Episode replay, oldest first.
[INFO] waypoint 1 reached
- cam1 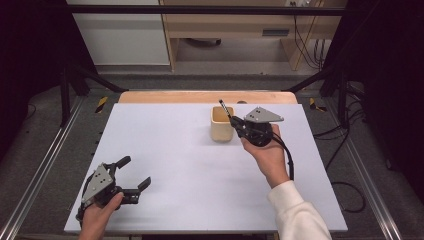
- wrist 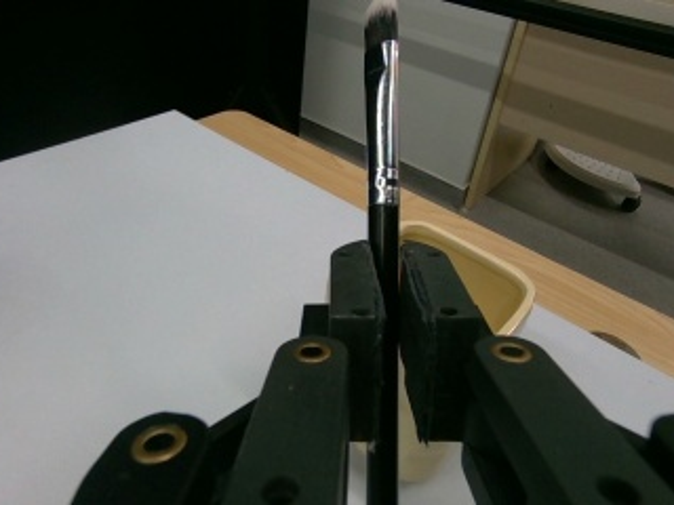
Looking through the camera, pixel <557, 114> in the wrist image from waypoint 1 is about 1.284 m away.
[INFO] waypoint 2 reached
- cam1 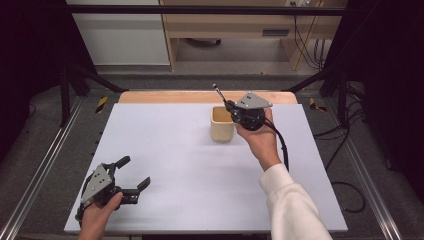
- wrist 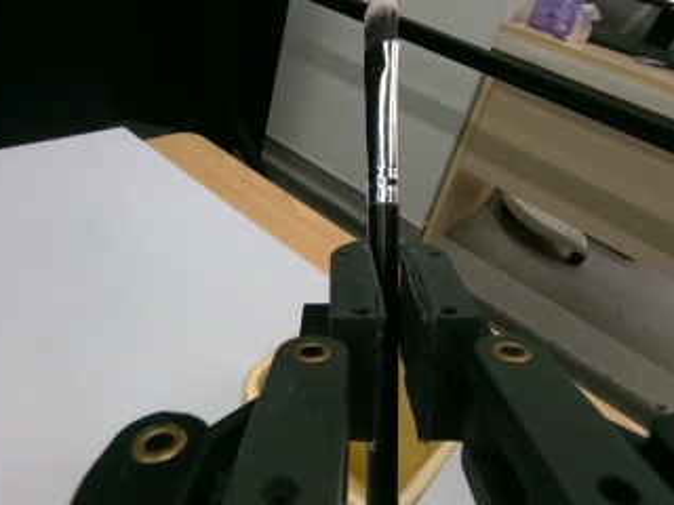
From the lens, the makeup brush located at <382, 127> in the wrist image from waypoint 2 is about 0.090 m away.
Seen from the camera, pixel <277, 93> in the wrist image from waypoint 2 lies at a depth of 1.786 m.
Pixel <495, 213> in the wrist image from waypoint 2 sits 1.982 m from the camera.
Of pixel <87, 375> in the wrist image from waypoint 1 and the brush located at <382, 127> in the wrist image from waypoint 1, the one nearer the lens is the brush located at <382, 127> in the wrist image from waypoint 1.
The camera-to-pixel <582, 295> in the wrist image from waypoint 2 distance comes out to 1.629 m.
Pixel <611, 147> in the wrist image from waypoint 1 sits 1.230 m from the camera.
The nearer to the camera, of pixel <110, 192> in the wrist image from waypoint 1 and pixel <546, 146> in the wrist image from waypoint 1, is pixel <110, 192> in the wrist image from waypoint 1.
